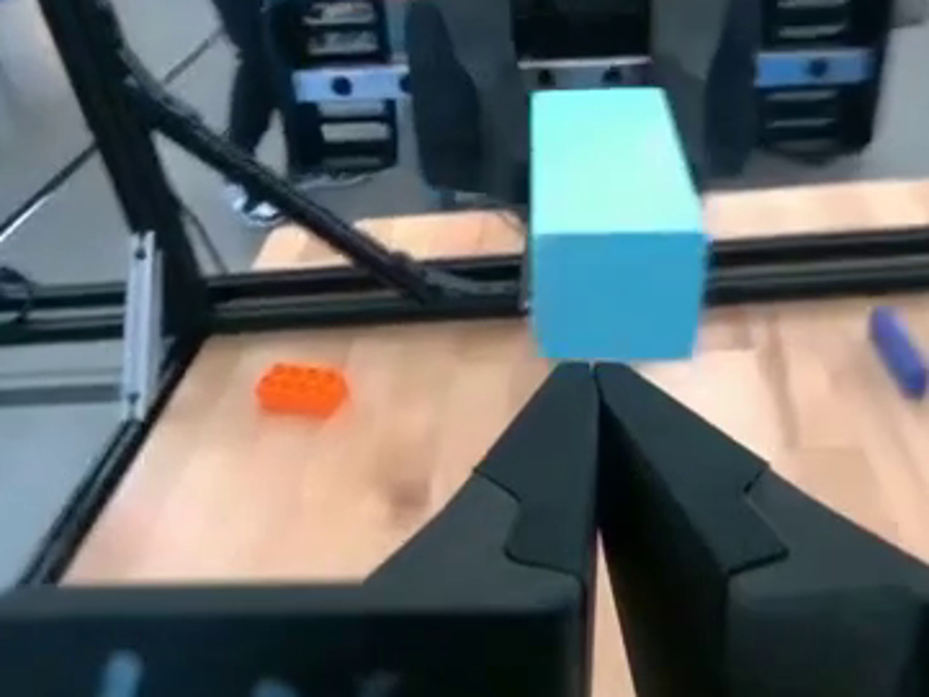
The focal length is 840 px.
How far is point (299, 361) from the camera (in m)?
0.699
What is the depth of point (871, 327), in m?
0.635
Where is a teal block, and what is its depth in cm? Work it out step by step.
Pixel: (616, 235)
Edges: (531, 223), (701, 223)
Span in pixels = 701 − 531 = 170 px
True span ≈ 2.9 cm
Depth = focal length × true span ÷ span in pixels = 840 × 2.9 ÷ 170 = 14.3 cm
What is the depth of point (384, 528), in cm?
53.7
